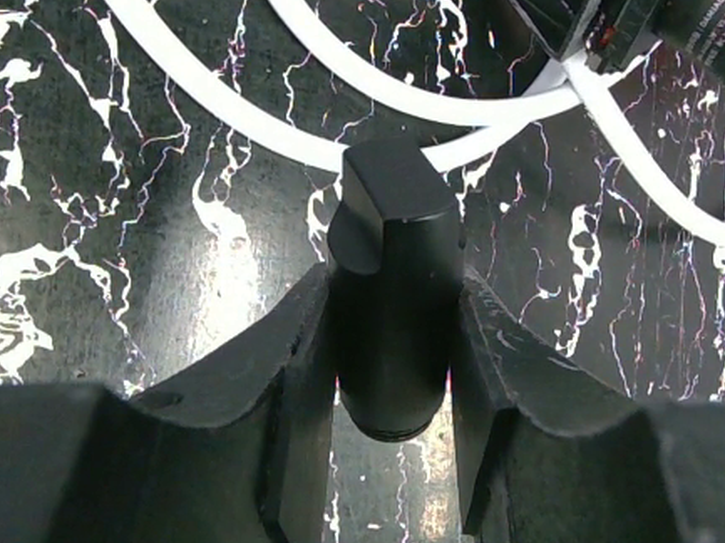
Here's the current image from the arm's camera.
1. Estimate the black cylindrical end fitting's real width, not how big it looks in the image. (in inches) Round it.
approximately 1 inch
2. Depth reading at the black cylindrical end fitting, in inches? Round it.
approximately 4 inches
